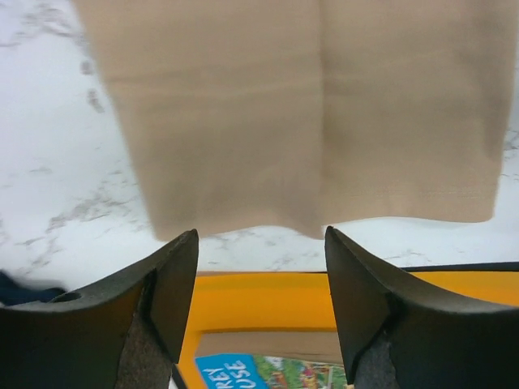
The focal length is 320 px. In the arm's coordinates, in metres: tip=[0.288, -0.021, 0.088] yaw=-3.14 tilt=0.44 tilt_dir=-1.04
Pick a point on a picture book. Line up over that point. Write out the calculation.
Picture book: pixel (268, 371)
Where the gripper would land: (287, 171)
Gap right in the image ≈ -0.006 m
Gap up in the image ≈ -0.173 m
Image right, in the arm's axes = (cos(yaw), sin(yaw)) = (cos(-3.14), sin(-3.14)) = (-1.000, -0.002)
Image up, in the arm's axes = (-sin(yaw), cos(yaw)) = (0.002, -1.000)
Move = gap right × image right + gap up × image up = -0.006 × (-1.000, -0.002) + (-0.173) × (0.002, -1.000) = (0.006, 0.173) m
Goal = tip + move = (0.288, -0.021) + (0.006, 0.173) = (0.294, 0.152) m
Distance to move = √(0.006² + 0.173²) = 0.173 m
Lined up already (within 0.02 m)? 0.173 ≥ 0.02, so no
